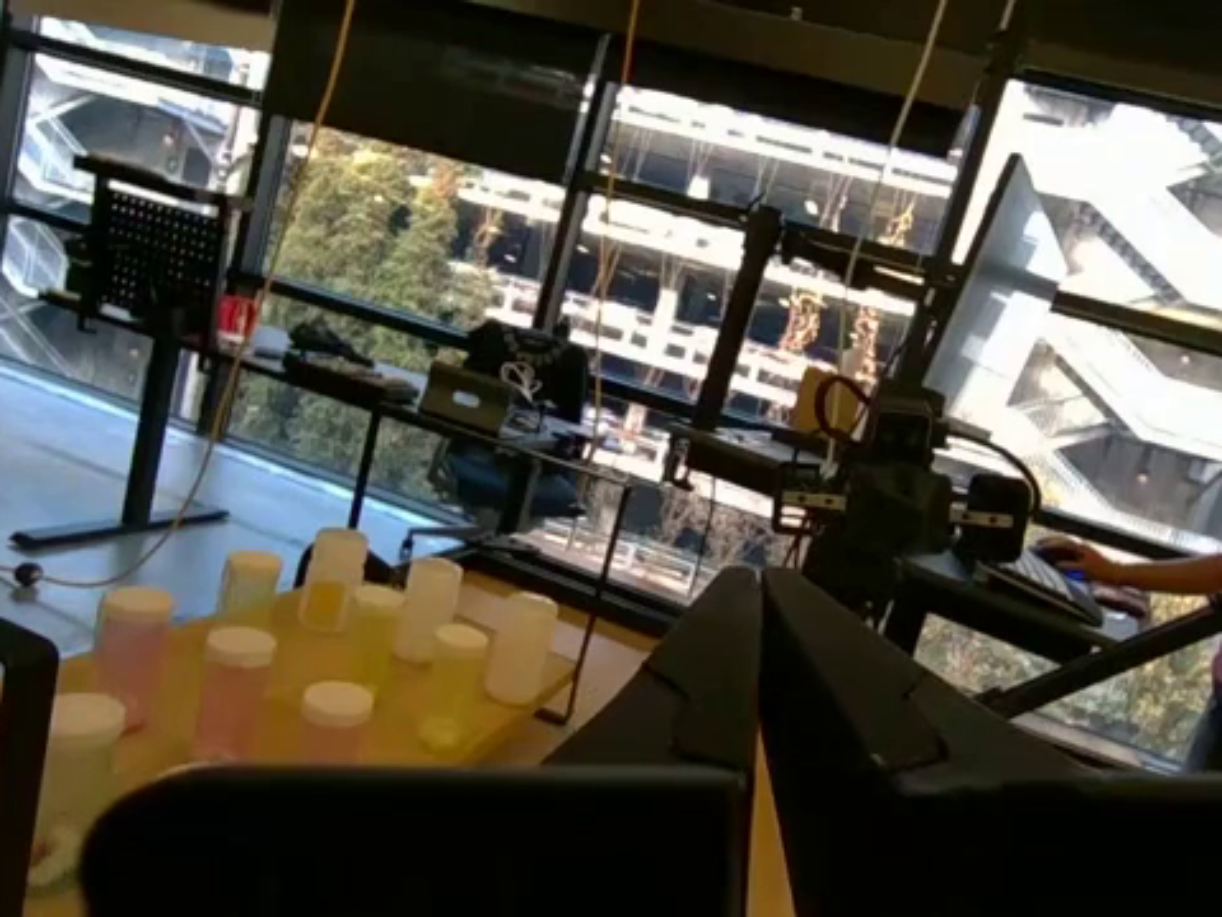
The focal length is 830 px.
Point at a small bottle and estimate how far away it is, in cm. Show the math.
Pixel: (238, 658)
Edge pixels: (201, 690), (261, 700)
Size in pixels = sqrt((261 - 201)^2 + (700 - 690)^2) = 61 px
Actual size: about 2.5 cm
Distance from the camera = focal length * actual size / size in pixels = 830 * 2.5 / 61 = 34.0 cm
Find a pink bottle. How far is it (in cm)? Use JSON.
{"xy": [136, 607], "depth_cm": 35.9}
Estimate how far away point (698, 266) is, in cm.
321.1
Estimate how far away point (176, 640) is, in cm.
45.3
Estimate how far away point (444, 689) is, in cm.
49.2
